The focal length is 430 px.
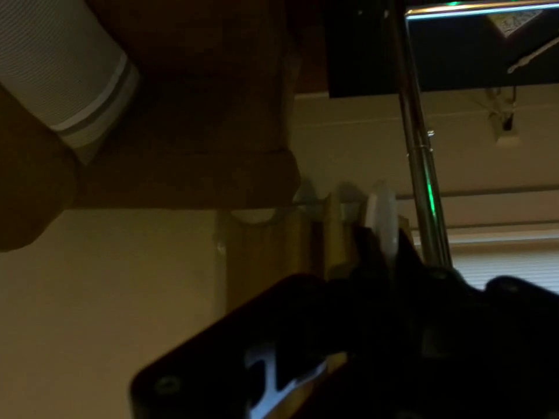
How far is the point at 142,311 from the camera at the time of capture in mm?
1384

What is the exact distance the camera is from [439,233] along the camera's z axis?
1.282 ft

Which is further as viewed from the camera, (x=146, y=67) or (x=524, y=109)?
(x=524, y=109)

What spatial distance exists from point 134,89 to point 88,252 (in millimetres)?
618

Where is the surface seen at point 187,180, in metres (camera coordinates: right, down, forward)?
(-0.249, -0.078, 1.172)

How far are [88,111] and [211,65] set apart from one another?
33.3 centimetres

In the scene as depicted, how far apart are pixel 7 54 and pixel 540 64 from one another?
127.3 centimetres

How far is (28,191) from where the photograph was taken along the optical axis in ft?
3.542

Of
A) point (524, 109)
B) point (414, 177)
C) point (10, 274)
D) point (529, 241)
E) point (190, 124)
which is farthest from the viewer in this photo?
point (524, 109)

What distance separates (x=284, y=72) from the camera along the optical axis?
1.265 m

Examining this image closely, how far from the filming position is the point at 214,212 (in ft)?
4.982

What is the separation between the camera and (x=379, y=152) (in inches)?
64.44

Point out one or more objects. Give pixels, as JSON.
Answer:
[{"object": "hanger", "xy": [387, 218]}]

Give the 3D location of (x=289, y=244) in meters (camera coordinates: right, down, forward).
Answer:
(0.033, 0.110, 1.348)

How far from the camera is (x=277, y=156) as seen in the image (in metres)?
1.147

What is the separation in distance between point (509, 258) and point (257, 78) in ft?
3.077

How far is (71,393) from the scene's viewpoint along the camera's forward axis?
1291 millimetres

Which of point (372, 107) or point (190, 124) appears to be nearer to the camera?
point (190, 124)
